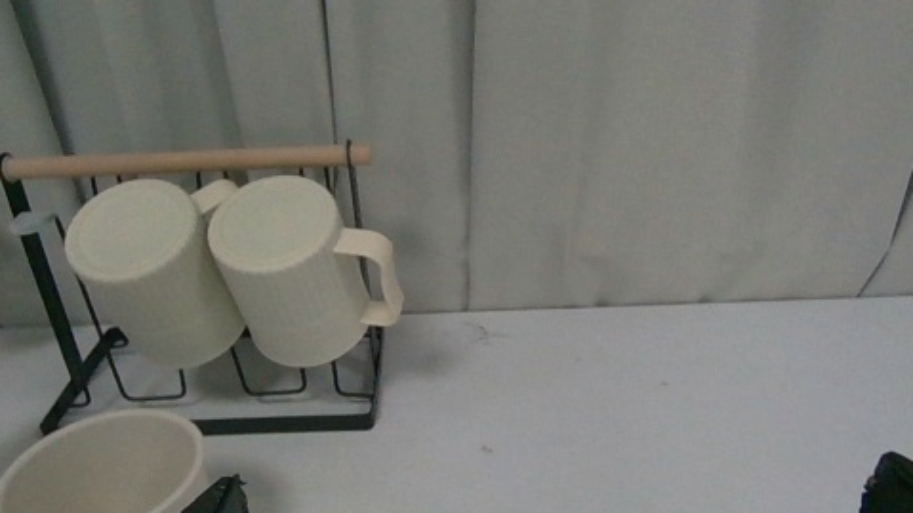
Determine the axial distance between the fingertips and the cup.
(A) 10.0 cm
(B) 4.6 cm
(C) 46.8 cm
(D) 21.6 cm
D

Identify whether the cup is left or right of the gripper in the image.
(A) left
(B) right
A

